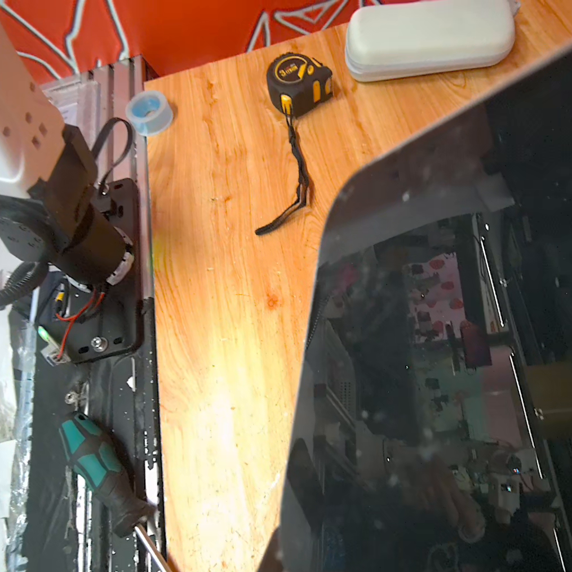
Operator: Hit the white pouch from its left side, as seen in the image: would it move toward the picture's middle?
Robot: No.
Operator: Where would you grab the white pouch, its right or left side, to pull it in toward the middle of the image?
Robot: Left.
